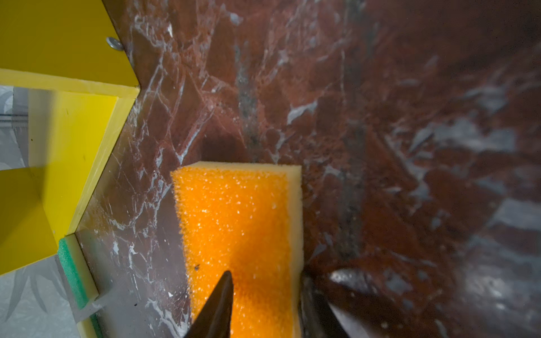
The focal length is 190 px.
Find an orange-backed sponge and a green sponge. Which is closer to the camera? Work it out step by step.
Orange-backed sponge: at (239, 204), depth ~ 8.7 cm
Green sponge: at (70, 254), depth ~ 34.4 cm
Compare the depths: 8.7 < 34.4
Closer to the camera: orange-backed sponge
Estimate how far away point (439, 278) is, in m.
0.07
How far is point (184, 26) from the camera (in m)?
0.11
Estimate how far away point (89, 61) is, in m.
0.13
